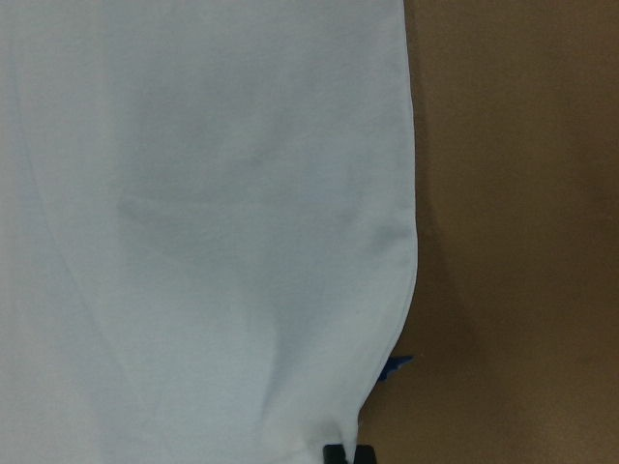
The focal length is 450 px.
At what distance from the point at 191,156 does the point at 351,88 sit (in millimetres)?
81

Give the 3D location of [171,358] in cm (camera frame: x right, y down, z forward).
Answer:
(-6.7, 6.1, 21.5)

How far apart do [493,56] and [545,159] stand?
50 mm

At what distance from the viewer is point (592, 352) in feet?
0.622

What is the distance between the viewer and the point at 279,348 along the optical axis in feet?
0.669

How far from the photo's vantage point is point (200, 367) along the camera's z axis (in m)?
0.214

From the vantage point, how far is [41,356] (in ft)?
0.738

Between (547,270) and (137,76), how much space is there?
0.682ft

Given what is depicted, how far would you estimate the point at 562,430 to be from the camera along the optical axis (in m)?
0.191

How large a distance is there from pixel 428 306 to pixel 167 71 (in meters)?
0.164

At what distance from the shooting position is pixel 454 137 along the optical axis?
0.648 ft

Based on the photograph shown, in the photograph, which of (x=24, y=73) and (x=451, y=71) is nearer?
(x=451, y=71)

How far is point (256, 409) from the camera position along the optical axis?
206 mm

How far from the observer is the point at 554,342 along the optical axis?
0.630ft

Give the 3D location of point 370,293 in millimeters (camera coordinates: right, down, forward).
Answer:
(27, 28, 198)

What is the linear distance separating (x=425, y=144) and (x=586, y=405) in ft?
0.432

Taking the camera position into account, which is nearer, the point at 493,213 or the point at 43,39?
the point at 493,213

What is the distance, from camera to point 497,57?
7.68 inches

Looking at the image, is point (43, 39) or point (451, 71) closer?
point (451, 71)

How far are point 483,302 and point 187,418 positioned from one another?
0.148 m

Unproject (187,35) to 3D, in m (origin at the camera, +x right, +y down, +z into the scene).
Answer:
(-0.059, -0.093, 0.212)
